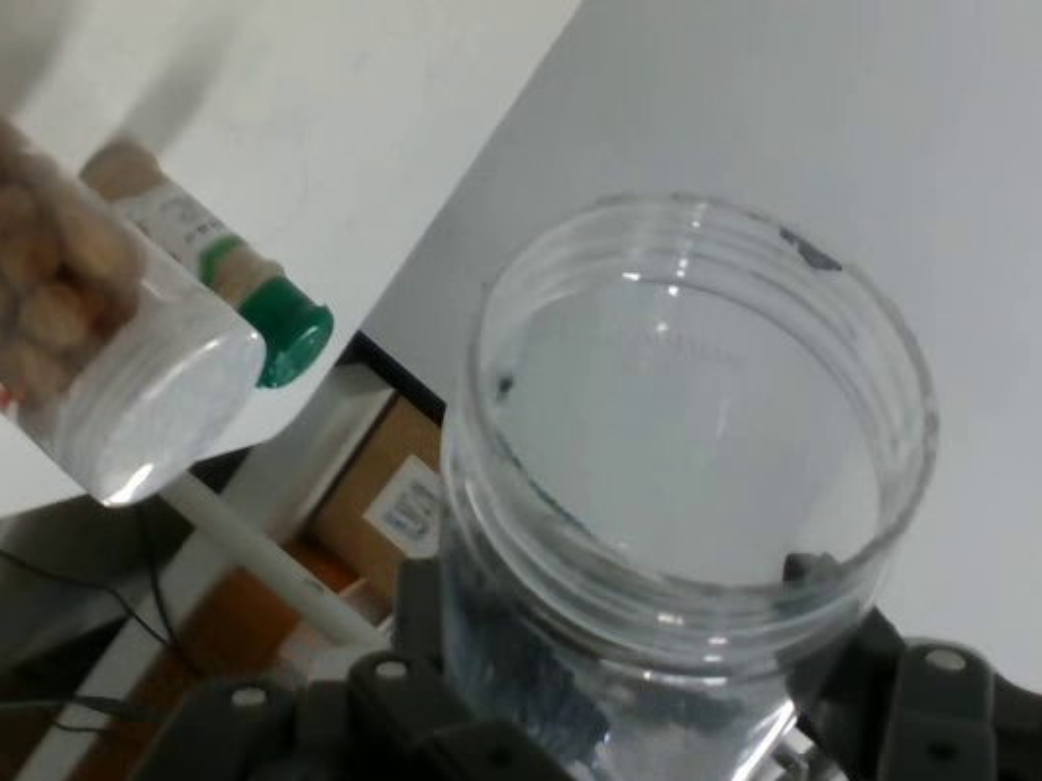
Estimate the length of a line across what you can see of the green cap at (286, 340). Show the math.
Physical size ~ 3.3 cm
Endpoints: (247, 301), (310, 364)
Size in pixels = sqrt((310 - 247)**2 + (364 - 301)**2) = 89 px
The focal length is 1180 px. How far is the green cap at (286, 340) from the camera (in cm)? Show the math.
Distance from the camera = focal length * physical size / size in pixels = 1180 * 3.3 / 89 = 43.8 cm
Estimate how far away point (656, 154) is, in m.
0.977
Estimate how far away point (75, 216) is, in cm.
32.3
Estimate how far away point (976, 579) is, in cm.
96.9
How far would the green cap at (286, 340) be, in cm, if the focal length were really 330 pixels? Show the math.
Distance from the camera = focal length * physical size / size in pixels = 330 * 3.3 / 89 = 12.2 cm
